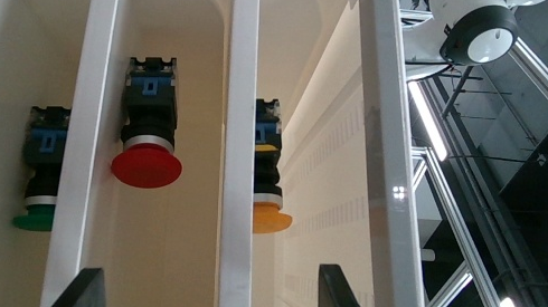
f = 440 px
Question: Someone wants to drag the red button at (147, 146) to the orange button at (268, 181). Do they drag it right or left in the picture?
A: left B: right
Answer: B

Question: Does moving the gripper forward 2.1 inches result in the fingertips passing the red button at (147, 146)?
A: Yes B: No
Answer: B

